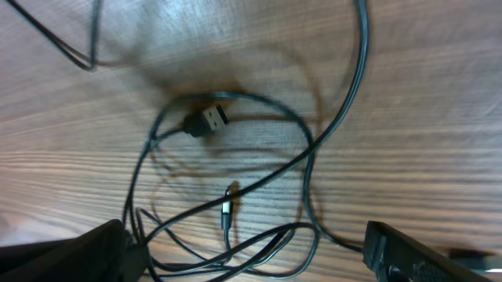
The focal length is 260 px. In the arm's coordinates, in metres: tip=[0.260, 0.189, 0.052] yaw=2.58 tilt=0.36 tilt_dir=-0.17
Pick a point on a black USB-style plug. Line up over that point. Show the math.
Black USB-style plug: at (206, 121)
Spot straight below the gripper: (286, 144)
Offset right in the picture ≈ -0.046 m
Offset up in the picture ≈ 0.010 m
Picture right, in the arm's axes = (cos(yaw), sin(yaw)) = (cos(2.58), sin(2.58)) = (-0.846, 0.533)
Picture up, in the arm's axes = (-sin(yaw), cos(yaw)) = (-0.533, -0.846)
Move = offset right · picture right + offset up · picture up = -0.046 · (-0.846, 0.533) + 0.010 · (-0.533, -0.846) = (0.034, -0.033) m
New position = tip + move = (0.260, 0.189) + (0.034, -0.033) = (0.294, 0.156) m
Length of the move = √(0.034² + (-0.033)²) = 0.047 m
Already lined up (within 0.02 m)? 0.047 ≥ 0.02, so no
